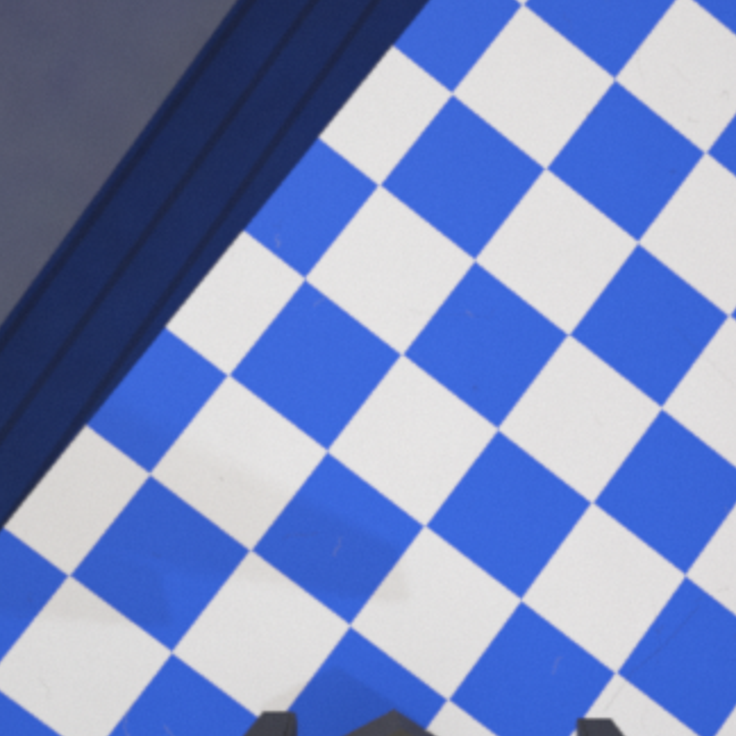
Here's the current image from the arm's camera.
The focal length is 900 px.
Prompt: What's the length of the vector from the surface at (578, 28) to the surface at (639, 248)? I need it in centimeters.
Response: My estimate is 4.5 cm.

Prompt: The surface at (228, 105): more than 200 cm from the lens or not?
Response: No

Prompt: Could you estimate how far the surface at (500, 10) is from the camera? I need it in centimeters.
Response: It's 18.0 cm away.

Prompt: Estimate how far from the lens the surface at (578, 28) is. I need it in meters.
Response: Maybe 0.181 m.

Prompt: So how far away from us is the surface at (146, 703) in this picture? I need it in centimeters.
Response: Depth: 15.9 cm.

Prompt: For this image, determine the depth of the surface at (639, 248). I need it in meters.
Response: Depth: 0.176 m.

